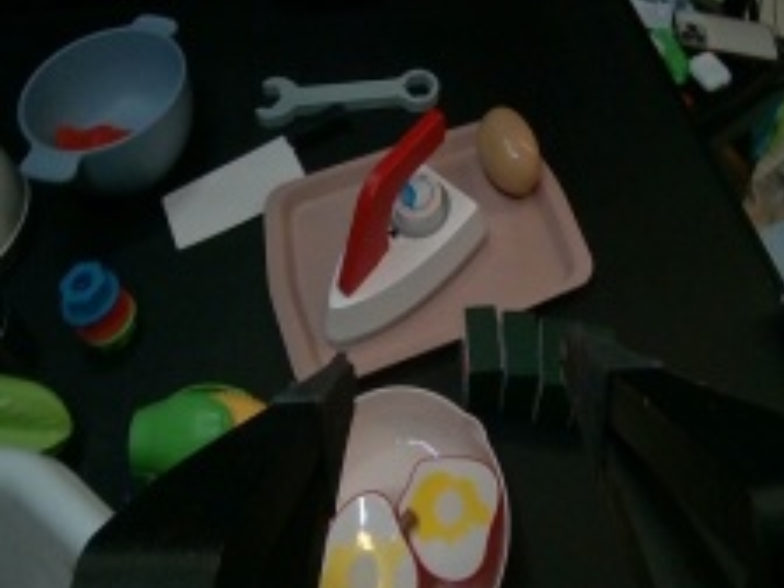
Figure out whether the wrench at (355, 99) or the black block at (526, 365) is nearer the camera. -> The black block
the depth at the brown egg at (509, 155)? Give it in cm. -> About 41.1 centimeters
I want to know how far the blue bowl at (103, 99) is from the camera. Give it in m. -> About 0.450 meters
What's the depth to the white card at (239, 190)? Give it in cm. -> About 42.9 centimeters
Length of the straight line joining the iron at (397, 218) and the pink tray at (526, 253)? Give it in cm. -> About 9.7 centimeters
